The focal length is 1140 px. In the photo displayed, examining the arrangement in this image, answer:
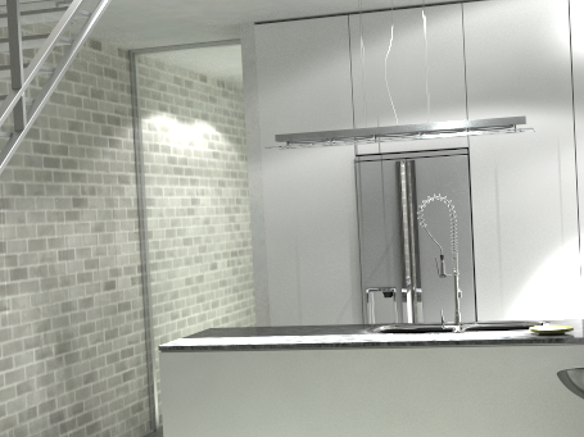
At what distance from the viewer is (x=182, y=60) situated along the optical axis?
8752 millimetres

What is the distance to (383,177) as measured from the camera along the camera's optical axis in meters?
7.69

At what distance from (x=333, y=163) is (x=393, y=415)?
244 cm

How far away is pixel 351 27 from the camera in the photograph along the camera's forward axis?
25.5ft

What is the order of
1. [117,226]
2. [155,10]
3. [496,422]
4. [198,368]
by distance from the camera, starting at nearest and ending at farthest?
[496,422] < [198,368] < [155,10] < [117,226]

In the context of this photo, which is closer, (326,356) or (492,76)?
(326,356)

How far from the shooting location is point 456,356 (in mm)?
5732

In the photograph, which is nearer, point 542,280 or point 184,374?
point 184,374

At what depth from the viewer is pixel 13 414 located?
675 cm

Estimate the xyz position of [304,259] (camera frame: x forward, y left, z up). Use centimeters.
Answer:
(787, -9, -29)

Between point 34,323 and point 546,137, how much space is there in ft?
11.5

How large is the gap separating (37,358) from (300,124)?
7.82 ft

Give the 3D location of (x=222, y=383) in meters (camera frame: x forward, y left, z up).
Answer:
(6.04, 0.37, -0.88)

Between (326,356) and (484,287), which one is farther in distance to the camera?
(484,287)

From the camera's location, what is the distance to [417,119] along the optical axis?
7665 millimetres

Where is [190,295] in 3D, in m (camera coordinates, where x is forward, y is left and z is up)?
(8.77, 0.79, -0.60)

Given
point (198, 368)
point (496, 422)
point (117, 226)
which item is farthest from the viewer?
point (117, 226)

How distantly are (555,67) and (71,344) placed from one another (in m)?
3.66

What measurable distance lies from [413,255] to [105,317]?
226 centimetres

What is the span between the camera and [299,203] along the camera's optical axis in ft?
25.8

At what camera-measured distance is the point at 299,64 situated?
786 centimetres

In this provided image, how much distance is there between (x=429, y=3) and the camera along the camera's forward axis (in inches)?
300

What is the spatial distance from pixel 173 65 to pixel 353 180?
1894 mm
